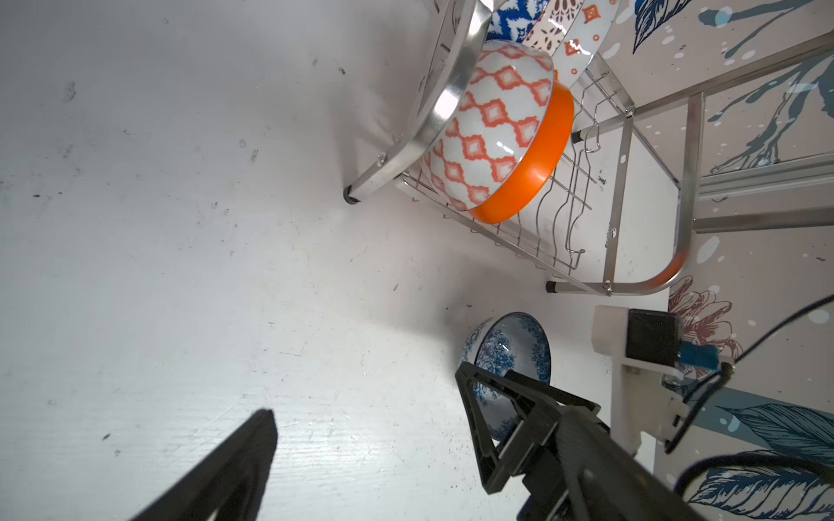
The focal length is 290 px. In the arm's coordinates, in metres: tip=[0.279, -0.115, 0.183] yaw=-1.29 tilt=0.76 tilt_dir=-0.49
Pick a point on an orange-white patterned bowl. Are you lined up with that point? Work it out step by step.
Orange-white patterned bowl: at (491, 159)
Spot straight below the gripper: (294, 331)
Gap right in the image ≈ 0.085 m
Gap up in the image ≈ 0.109 m
Image right, in the arm's axes = (cos(yaw), sin(yaw)) = (cos(-1.29), sin(-1.29)) = (0.277, -0.961)
Image up, in the arm's axes = (-sin(yaw), cos(yaw)) = (0.961, 0.277)
Move = gap right × image right + gap up × image up = 0.085 × (0.277, -0.961) + 0.109 × (0.961, 0.277) = (0.128, -0.051) m
Goal = tip + move = (0.279, -0.115) + (0.128, -0.051) = (0.407, -0.166) m
Distance to move = √(0.128² + (-0.051)²) = 0.138 m
Lined up (within 0.02 m)? 0.138 ≥ 0.02, so no
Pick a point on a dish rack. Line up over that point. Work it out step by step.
Dish rack: at (537, 234)
Spot straight below the gripper: (294, 331)
Gap right in the image ≈ 0.316 m
Gap up in the image ≈ 0.091 m
Image right, in the arm's axes = (cos(yaw), sin(yaw)) = (cos(-1.29), sin(-1.29)) = (0.277, -0.961)
Image up, in the arm's axes = (-sin(yaw), cos(yaw)) = (0.961, 0.277)
Move = gap right × image right + gap up × image up = 0.316 × (0.277, -0.961) + 0.091 × (0.961, 0.277) = (0.175, -0.278) m
Goal = tip + move = (0.279, -0.115) + (0.175, -0.278) = (0.454, -0.393) m
Distance to move = √(0.175² + (-0.278)²) = 0.328 m
Lined up to begin with (within 0.02 m)? 0.328 ≥ 0.02, so no
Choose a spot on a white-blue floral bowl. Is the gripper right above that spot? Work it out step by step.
White-blue floral bowl: at (508, 344)
Spot straight below the gripper: (294, 331)
Gap right in the image ≈ 0.219 m
Gap up in the image ≈ -0.033 m
Image right, in the arm's axes = (cos(yaw), sin(yaw)) = (cos(-1.29), sin(-1.29)) = (0.277, -0.961)
Image up, in the arm's axes = (-sin(yaw), cos(yaw)) = (0.961, 0.277)
Move = gap right × image right + gap up × image up = 0.219 × (0.277, -0.961) + (-0.033) × (0.961, 0.277) = (0.029, -0.220) m
Goal = tip + move = (0.279, -0.115) + (0.029, -0.220) = (0.308, -0.335) m
Distance to move = √(0.029² + (-0.220)²) = 0.222 m
Lined up (within 0.02 m)? 0.222 ≥ 0.02, so no
